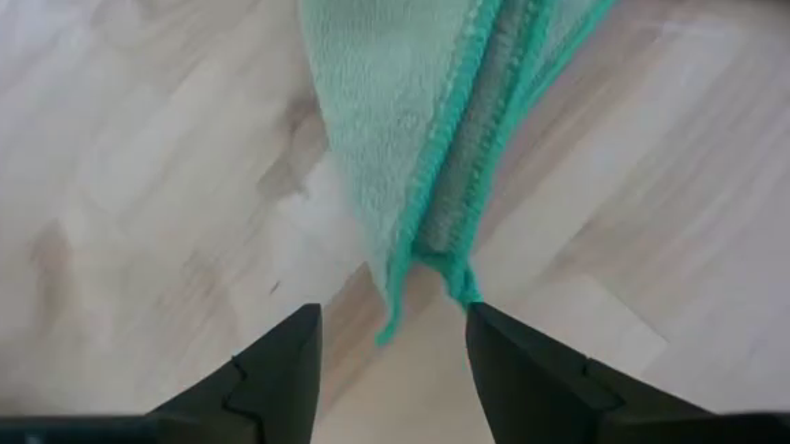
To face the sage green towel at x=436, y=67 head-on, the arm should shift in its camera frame up.
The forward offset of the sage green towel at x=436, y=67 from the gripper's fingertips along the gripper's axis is 6.0 cm.
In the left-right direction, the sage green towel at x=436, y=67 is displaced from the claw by 1.6 cm to the right.
